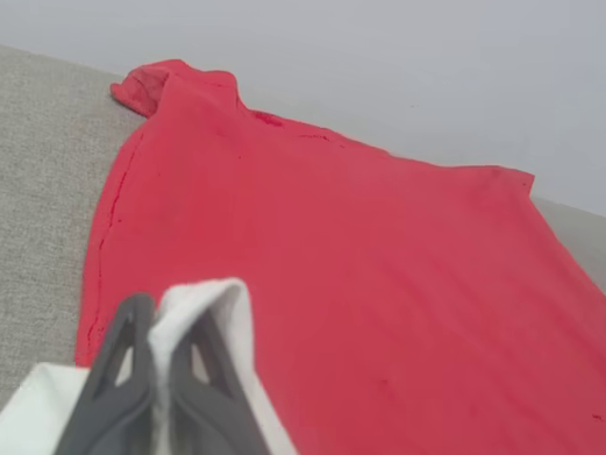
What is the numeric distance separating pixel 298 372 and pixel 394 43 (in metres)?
0.485

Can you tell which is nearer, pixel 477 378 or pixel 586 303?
pixel 477 378

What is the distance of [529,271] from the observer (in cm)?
39.7

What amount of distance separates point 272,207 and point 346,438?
0.467 ft

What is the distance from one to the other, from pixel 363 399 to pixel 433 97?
0.513 m

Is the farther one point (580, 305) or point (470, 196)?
point (470, 196)

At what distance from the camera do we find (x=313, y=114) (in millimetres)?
667

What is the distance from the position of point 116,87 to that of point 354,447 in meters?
0.269

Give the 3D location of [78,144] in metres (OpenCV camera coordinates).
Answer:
(-0.121, -0.046, 0.293)

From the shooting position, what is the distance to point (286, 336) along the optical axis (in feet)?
0.813

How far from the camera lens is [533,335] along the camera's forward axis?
33.7cm

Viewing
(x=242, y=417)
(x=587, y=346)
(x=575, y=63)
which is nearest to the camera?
(x=242, y=417)

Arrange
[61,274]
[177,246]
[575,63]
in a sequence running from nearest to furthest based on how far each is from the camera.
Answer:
[61,274]
[177,246]
[575,63]

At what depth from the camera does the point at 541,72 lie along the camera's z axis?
70.4 cm

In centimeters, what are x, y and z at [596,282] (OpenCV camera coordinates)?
(19.9, 3.9, 43.4)

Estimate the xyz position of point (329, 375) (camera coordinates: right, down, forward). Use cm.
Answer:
(1.1, 6.2, 24.2)

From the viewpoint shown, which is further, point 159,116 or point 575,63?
point 575,63

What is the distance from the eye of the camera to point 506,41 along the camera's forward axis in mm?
670

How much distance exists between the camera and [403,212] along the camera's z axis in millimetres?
390

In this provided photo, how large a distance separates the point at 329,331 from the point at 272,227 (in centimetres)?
7.1

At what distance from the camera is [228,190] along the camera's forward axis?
0.318m

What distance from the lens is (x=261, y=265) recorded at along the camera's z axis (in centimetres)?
27.8

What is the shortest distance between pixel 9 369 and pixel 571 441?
250 mm
